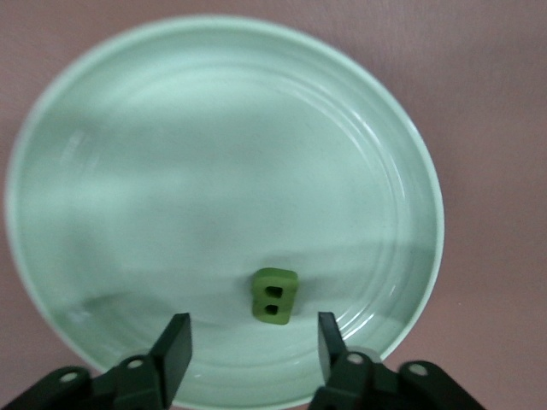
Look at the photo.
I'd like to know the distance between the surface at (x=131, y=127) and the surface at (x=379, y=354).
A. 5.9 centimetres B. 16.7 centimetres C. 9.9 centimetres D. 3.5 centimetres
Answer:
B.
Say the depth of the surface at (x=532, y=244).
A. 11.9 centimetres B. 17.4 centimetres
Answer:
B.
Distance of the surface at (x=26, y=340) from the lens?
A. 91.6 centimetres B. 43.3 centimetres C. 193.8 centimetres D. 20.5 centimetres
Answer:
D.
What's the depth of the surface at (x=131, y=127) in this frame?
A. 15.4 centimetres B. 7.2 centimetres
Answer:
A.
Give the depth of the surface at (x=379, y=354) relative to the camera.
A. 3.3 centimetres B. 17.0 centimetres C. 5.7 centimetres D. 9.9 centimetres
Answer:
B.
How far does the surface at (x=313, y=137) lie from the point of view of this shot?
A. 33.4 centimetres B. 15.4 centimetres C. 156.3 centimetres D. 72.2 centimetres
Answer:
B.
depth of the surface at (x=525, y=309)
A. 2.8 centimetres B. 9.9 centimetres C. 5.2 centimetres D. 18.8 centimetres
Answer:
D.
